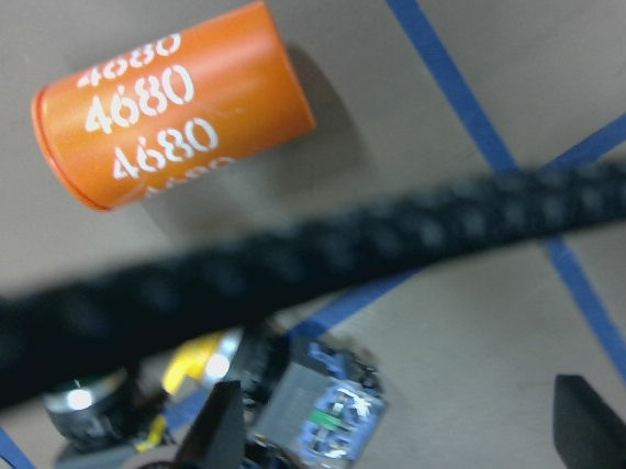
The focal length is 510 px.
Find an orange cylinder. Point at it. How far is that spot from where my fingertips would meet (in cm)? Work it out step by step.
Where the fingertips would meet: at (394, 390), depth ≈ 16.0 cm
Orange cylinder: at (205, 96), depth ≈ 15.5 cm
Ahead = object depth - fingertip depth = 15.5 - 16.0 = -0.5 cm
Right of the fingertips ≈ -5.8 cm
Down from the fingertips ≈ -9.1 cm
Distance = sqrt(ahead^2 + right^2 + down^2) = sqrt((-0.5)^2 + (-5.8)^2 + (-9.1)^2) = 10.8 cm
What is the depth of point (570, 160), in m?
0.209
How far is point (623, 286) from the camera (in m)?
0.218
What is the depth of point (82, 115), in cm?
15.4
